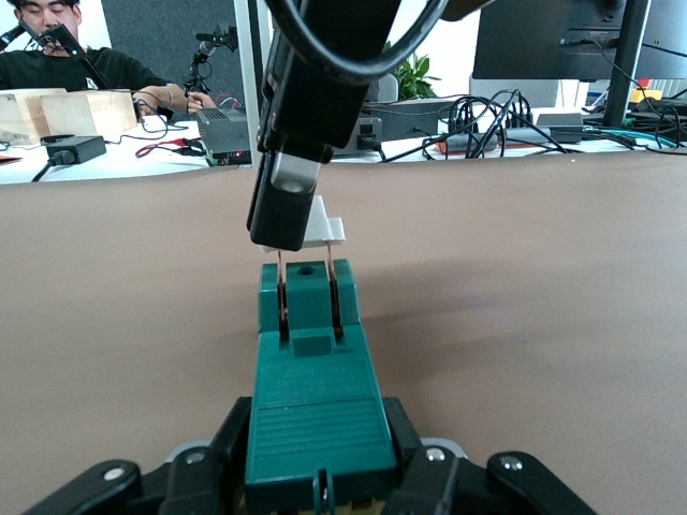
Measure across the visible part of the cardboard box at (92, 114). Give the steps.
Physical size ≈ 20.2 cm
Endpoints: (45, 114), (134, 114)
Apparent size = 134 - 45 = 89 px
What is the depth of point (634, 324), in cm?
22.0
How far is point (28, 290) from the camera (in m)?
0.268
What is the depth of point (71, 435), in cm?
15.9
